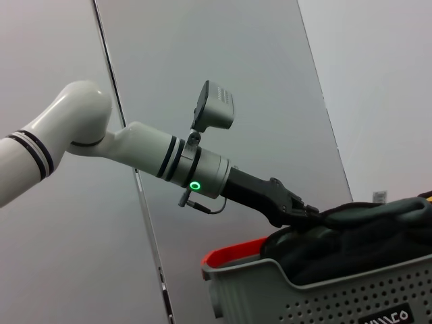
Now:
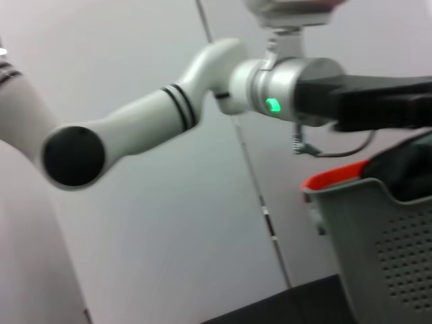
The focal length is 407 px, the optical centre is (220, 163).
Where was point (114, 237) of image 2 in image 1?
out of view
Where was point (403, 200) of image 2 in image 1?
[299, 284]
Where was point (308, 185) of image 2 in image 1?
[207, 262]
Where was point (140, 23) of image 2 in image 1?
[47, 76]
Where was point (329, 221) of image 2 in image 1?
[228, 303]
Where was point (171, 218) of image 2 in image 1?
[53, 292]
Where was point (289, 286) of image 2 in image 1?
out of view
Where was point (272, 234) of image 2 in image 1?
[169, 312]
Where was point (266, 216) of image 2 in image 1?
[164, 292]
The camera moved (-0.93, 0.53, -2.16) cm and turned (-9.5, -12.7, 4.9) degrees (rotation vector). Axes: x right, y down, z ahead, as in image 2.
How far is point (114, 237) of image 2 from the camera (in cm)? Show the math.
In image 1: out of view, so can't triangulate
Depth ~ 78.5 cm
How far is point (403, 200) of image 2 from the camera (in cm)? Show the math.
In image 1: (299, 284)
Lens distortion: small
Corrected for the turn = (299, 284) rotated by (9.5, 12.7, -4.9) degrees = (402, 208)
Shift in y = 208 - 200 = 8 px, too small to triangulate
Depth ~ 44.6 cm
